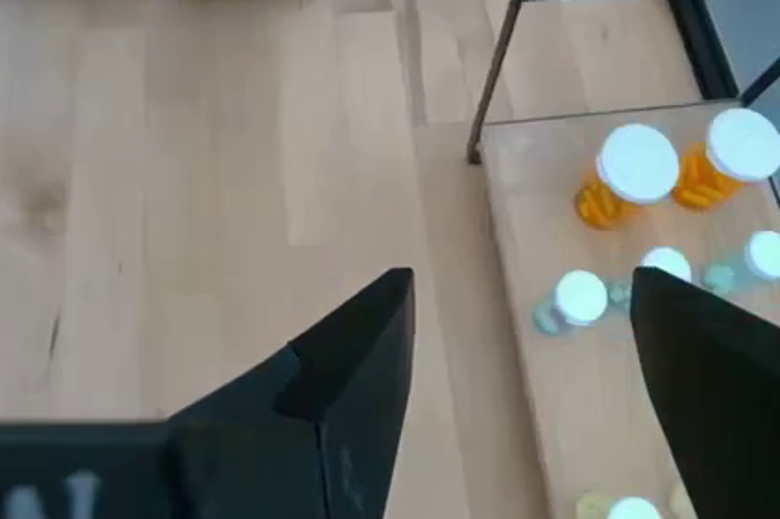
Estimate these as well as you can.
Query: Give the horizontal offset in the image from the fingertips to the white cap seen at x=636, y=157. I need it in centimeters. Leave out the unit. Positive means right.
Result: +8.9
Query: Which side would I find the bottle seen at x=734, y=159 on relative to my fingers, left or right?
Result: right
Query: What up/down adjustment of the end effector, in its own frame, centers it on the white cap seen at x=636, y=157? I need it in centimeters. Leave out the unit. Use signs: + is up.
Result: -4.6
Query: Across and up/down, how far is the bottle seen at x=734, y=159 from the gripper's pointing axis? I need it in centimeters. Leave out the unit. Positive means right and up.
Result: [+14.9, -4.9]
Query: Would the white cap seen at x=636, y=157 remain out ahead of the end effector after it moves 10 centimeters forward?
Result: Yes
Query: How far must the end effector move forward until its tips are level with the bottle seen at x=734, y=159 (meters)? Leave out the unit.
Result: 0.229
